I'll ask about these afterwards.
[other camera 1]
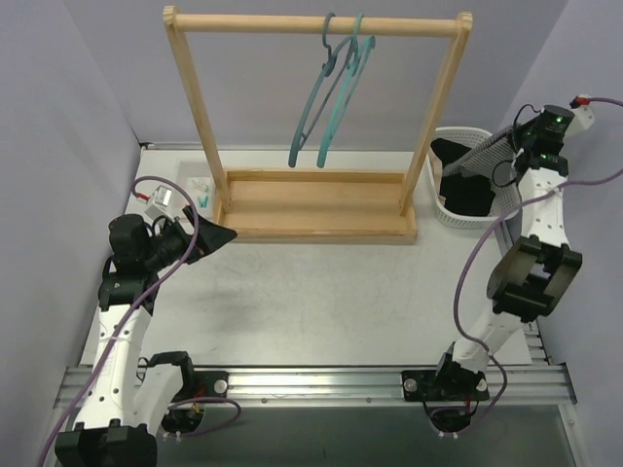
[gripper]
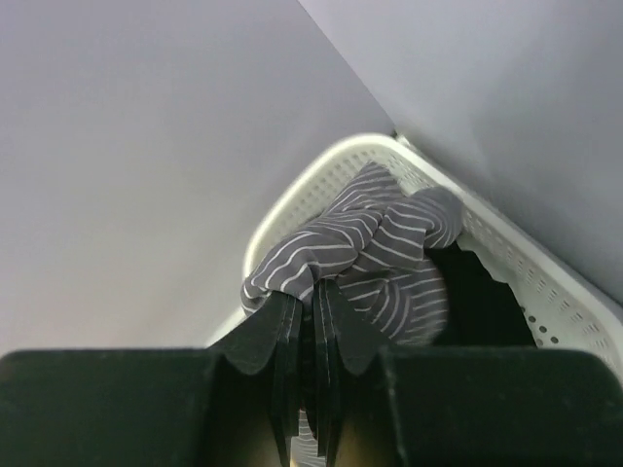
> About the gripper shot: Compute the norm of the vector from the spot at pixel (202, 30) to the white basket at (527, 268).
roughly 33.1 centimeters
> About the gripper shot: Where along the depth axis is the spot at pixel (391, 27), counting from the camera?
roughly 23.8 centimeters
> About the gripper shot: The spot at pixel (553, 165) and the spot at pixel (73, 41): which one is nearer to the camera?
the spot at pixel (553, 165)
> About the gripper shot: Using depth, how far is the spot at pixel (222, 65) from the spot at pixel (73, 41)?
roughly 11.6 centimeters
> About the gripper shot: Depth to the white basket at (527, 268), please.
roughly 30.9 centimeters
